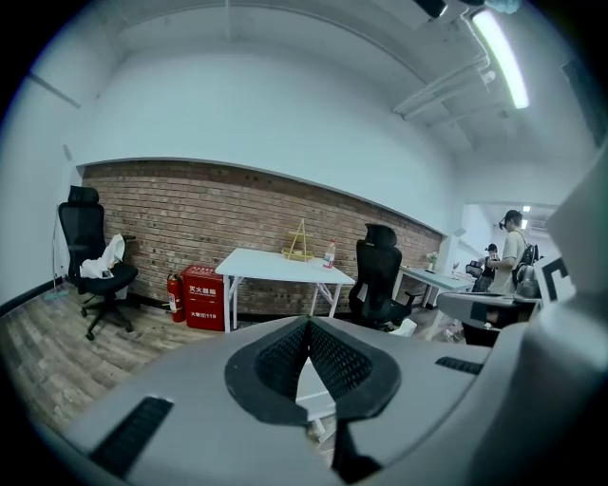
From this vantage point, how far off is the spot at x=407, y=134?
Estimated at 1.326m.
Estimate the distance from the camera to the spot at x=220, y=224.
I'd say 1.110m.
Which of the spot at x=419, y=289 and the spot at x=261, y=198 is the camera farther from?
The spot at x=419, y=289, by depth.
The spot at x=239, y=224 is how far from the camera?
About 1.156m from the camera.
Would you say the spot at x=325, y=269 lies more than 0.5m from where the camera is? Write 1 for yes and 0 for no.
1
